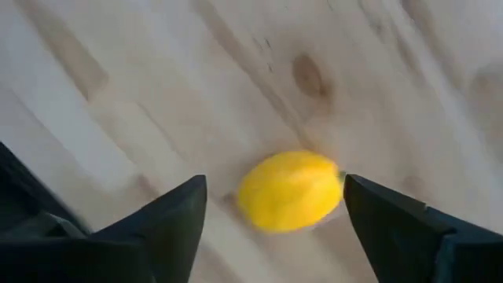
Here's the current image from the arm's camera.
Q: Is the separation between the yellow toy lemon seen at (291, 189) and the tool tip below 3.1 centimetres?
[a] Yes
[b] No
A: [b]
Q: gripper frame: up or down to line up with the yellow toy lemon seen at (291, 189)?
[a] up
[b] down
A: [b]
